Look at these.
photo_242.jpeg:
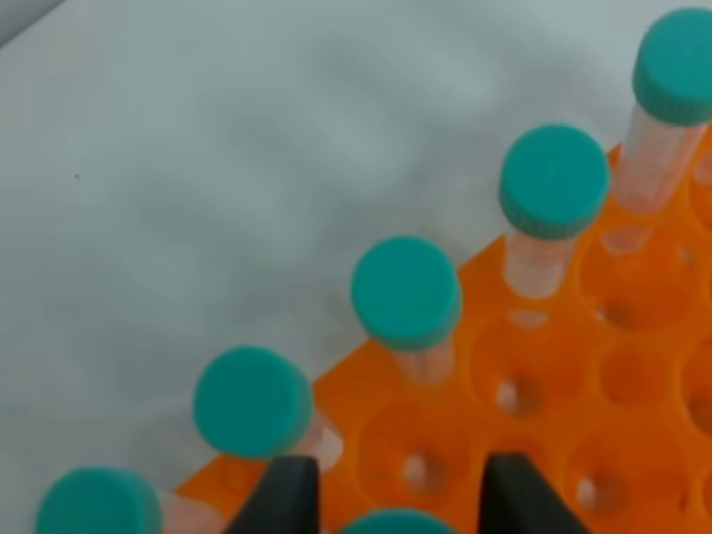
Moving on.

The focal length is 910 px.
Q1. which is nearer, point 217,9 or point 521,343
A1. Looking at point 217,9 and point 521,343, what sits nearer the lens is point 521,343.

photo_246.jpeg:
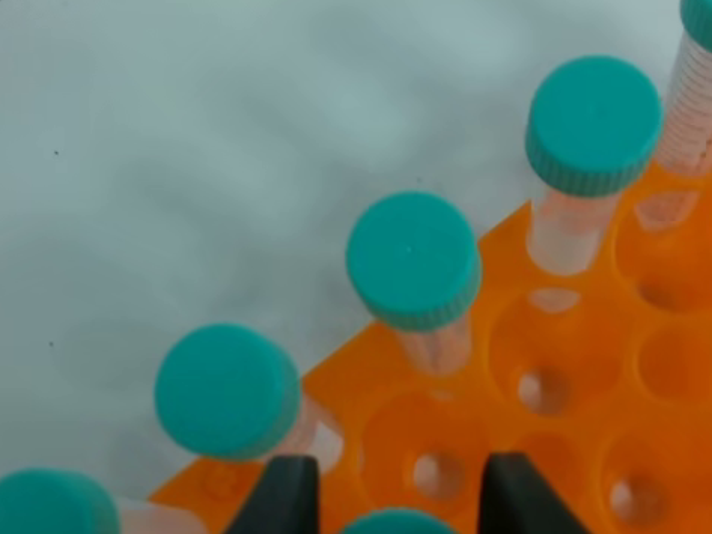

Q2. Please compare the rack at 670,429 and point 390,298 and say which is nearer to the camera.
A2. Of the rack at 670,429 and point 390,298, the camera is closer to point 390,298.

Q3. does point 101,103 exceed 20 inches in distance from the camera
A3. No

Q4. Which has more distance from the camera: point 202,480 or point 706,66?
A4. Of point 706,66 and point 202,480, the camera is farther from point 202,480.

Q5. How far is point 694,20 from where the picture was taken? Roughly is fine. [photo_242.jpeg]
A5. Point 694,20 lies at roughly 7 inches from the camera.

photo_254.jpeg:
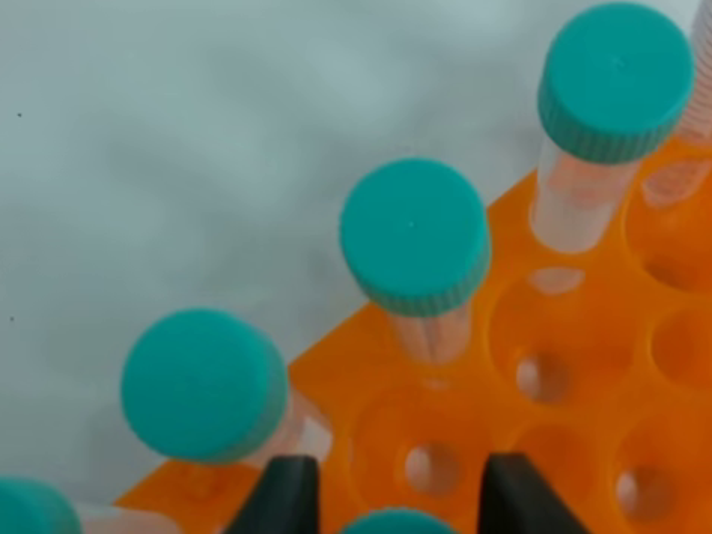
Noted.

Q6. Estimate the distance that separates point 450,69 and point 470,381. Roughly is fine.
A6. The segment joining point 450,69 and point 470,381 has a length of 4 inches.

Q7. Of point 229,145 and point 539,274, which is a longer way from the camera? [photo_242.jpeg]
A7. Of point 229,145 and point 539,274, the camera is farther from point 229,145.

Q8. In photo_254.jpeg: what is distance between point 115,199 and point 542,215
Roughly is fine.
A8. Measured in 3D, the distance from point 115,199 to point 542,215 is 5 inches.

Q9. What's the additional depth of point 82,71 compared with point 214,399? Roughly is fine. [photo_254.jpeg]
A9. Relative to the camera, point 82,71 is deeper than point 214,399 by 6 inches.

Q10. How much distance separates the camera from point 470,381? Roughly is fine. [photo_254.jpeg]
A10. Along the camera's viewing axis, point 470,381 is 7 inches out.

